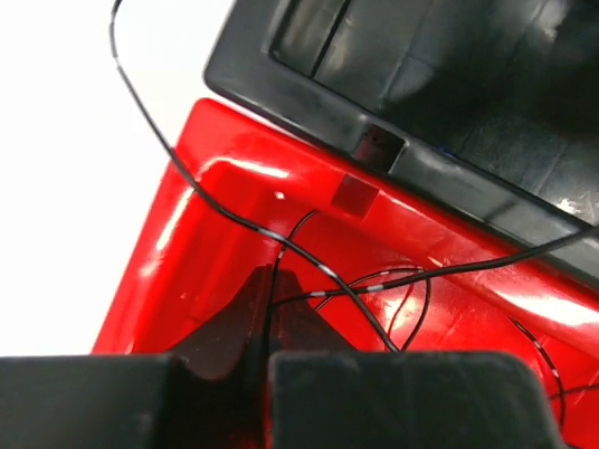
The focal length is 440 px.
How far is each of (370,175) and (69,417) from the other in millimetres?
79

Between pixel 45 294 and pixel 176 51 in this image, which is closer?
pixel 176 51

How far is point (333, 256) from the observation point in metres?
0.164

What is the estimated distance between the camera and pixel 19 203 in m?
0.167

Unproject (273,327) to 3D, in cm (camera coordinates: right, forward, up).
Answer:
(-0.6, 9.2, -2.2)

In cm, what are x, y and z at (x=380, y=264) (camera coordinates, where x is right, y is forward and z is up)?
(3.0, 16.3, -1.5)

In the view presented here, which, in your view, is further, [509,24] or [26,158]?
[26,158]

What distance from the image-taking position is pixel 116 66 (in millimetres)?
155

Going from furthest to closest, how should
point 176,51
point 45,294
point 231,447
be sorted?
point 45,294
point 176,51
point 231,447

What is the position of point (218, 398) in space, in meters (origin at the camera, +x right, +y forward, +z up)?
(-0.008, 0.044, -0.018)

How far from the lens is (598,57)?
13.7cm

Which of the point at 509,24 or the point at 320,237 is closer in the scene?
the point at 509,24

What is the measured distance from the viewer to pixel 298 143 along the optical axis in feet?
0.319

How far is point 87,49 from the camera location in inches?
6.10

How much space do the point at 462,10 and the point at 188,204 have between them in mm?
101

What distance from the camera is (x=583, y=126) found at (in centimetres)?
14.0

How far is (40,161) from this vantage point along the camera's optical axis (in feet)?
0.537

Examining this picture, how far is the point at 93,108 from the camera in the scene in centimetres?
15.9

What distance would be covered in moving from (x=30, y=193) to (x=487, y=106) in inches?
6.55

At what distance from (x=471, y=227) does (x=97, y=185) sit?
13.3 cm

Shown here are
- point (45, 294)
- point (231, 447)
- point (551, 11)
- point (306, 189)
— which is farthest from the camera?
point (45, 294)

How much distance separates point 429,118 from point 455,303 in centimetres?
6.9

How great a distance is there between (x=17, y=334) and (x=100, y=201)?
69mm
